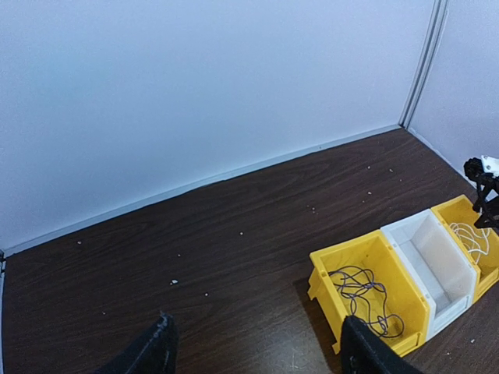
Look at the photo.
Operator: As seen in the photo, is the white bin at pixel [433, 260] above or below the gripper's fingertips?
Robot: above
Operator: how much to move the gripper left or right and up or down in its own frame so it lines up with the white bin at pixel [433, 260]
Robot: right by 30.5 cm, down by 17.2 cm
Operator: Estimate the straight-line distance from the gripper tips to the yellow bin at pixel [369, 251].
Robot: 32.6 cm
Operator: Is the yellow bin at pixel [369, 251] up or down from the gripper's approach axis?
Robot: down
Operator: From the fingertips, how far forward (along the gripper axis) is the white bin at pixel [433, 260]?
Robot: 23.5 cm
